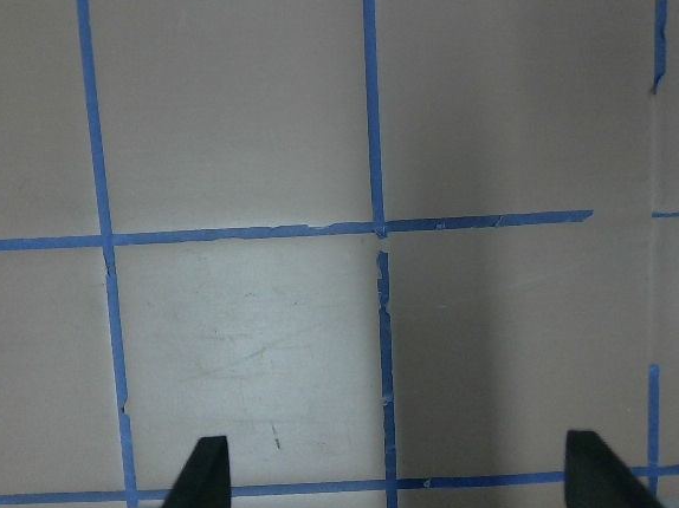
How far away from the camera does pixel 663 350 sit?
1.592 ft

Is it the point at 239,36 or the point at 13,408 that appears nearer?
the point at 239,36

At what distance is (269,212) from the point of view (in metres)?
0.476

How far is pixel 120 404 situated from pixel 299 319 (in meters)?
0.182

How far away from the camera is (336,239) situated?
0.478m

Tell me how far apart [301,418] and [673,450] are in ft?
1.131

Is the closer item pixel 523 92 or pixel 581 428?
pixel 523 92

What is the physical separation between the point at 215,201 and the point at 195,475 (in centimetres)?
37.1

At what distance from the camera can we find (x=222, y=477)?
0.141 m

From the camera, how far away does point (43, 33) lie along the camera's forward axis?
0.460 meters

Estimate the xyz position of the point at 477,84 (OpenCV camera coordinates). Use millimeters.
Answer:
(116, -143, 457)

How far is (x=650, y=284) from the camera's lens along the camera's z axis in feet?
1.565

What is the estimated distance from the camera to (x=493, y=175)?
0.467 meters

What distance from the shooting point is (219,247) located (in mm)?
481

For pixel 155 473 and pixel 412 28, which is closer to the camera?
pixel 412 28

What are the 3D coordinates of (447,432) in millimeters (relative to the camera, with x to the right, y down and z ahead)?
(99, 164, 500)

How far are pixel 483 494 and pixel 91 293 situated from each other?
0.400m

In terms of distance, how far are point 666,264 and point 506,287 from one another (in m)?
0.142

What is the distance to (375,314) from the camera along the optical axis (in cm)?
48.6

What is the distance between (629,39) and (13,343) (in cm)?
59.7

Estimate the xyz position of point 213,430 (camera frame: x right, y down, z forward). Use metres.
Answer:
(-0.115, 0.161, 0.505)
